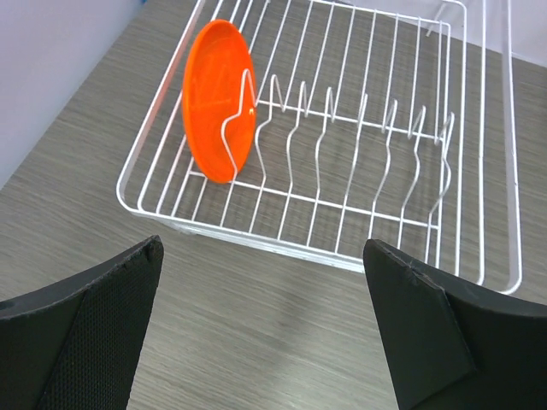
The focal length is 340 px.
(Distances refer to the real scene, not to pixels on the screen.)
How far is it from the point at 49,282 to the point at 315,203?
0.936 ft

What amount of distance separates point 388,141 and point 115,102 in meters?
0.337

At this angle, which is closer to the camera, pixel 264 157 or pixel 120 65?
pixel 264 157

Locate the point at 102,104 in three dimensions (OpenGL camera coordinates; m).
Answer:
(-0.211, 0.126, -0.410)

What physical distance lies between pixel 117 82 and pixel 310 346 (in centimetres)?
38.7

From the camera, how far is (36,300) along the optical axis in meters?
0.080

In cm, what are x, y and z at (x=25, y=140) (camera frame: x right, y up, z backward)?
(-29.0, 7.7, -38.6)

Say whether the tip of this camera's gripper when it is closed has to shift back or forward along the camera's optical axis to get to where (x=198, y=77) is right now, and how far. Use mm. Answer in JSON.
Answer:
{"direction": "forward", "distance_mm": 128}

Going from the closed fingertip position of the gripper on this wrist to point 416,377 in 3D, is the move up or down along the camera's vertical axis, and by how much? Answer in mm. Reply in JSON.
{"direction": "down", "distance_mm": 33}

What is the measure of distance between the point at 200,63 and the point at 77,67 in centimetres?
24.6

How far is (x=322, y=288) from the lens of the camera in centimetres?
34.3

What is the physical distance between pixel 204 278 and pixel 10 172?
0.257 meters

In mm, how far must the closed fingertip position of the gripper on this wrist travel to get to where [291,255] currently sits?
203

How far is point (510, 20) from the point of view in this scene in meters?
0.432

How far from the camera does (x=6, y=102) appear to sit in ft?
1.173

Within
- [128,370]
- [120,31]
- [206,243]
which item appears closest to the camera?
[128,370]

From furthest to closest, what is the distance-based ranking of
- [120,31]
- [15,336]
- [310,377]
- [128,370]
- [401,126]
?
[120,31] → [401,126] → [310,377] → [128,370] → [15,336]

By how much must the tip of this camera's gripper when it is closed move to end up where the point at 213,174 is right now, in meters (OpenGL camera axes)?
(-0.054, 0.048, -0.165)

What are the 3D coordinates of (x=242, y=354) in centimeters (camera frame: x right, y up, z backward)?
(-3.1, -14.0, -31.8)

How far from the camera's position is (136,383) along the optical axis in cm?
30.6

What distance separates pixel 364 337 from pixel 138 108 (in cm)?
36.6

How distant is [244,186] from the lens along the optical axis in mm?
379

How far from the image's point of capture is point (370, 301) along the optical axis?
0.341 m

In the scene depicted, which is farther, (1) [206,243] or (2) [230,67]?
(1) [206,243]

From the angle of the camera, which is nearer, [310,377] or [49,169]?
[310,377]

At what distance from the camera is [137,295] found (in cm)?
11.9

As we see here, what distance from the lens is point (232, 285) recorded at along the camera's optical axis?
1.117 feet
